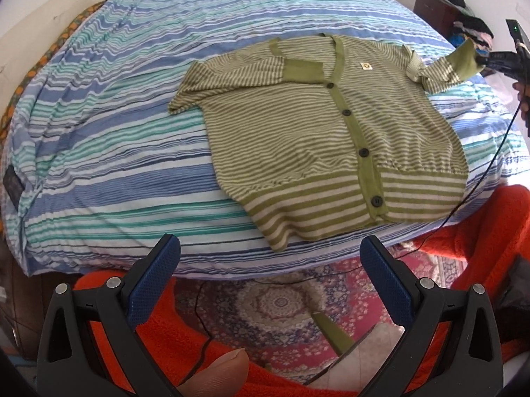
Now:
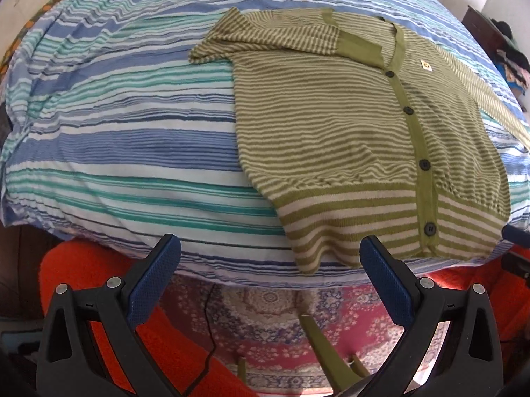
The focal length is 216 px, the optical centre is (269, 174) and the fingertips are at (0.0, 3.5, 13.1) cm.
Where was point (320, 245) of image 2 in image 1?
[284, 229]
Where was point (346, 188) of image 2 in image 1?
[293, 184]
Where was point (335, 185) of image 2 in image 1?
[284, 184]
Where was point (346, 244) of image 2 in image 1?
[301, 223]
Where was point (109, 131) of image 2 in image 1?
[118, 178]
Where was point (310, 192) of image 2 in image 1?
[265, 191]
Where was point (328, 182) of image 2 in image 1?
[279, 182]
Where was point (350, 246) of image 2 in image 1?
[304, 224]
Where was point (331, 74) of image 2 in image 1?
[279, 100]
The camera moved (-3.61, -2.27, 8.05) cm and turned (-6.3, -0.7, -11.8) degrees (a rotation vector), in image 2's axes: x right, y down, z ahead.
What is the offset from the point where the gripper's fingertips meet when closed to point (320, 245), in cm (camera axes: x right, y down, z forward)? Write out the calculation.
In image 1: (284, 229)
Lens distortion: too large to triangulate
Estimated depth ~ 17.4 cm
Right of the camera ~ 4.4 cm
Down from the camera ~ 6.1 cm
Offset = (right, down, depth) - fingertips = (4.4, 6.1, 17.4) - (0.0, 3.5, 13.1) = (4.4, 2.6, 4.3) cm
Is that point where the fingertips would close? no
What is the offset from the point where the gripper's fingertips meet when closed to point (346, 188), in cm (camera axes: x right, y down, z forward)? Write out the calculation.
In image 1: (293, 184)
Lens distortion: too large to triangulate
Estimated depth ~ 18.2 cm
Right of the camera ~ 6.8 cm
Down from the camera ~ 1.3 cm
Offset = (right, down, depth) - fingertips = (6.8, 1.3, 18.2) - (0.0, 3.5, 13.1) = (6.8, -2.2, 5.1) cm
Is that point where the fingertips would close? no
